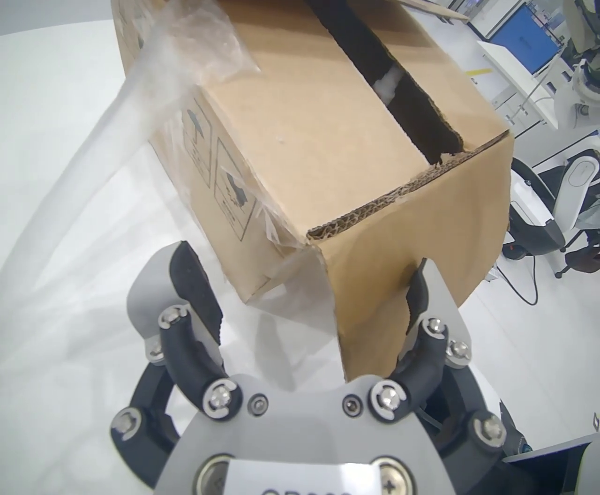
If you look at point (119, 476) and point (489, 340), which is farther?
point (489, 340)

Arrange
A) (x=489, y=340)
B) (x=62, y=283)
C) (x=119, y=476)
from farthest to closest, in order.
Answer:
1. (x=489, y=340)
2. (x=62, y=283)
3. (x=119, y=476)

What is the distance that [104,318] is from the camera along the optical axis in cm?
49.5

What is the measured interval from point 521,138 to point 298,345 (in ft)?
9.899

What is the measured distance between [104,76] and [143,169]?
27.17 inches

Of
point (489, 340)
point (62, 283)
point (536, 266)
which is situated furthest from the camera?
point (536, 266)

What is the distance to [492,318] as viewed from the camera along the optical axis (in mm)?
1301

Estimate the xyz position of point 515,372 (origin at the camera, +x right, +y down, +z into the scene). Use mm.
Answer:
(1236, 741, 1218)

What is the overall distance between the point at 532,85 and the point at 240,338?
84.50 inches

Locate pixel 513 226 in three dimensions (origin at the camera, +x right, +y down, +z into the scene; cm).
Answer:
(135.8, -13.7, 139.6)

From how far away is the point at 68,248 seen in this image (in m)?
0.530

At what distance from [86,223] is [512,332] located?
6.929ft

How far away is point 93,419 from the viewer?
0.425 m

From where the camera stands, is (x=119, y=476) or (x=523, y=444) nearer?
(x=119, y=476)

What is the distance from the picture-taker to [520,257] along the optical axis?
149.6 centimetres

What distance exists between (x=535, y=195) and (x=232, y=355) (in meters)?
1.929

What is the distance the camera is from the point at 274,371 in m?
0.560

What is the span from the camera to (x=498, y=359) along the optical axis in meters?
1.203

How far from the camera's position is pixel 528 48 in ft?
13.534

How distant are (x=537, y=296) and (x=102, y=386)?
8.126 feet

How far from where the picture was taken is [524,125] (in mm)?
2060

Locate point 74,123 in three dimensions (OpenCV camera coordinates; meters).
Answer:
(-0.844, -0.453, 0.747)
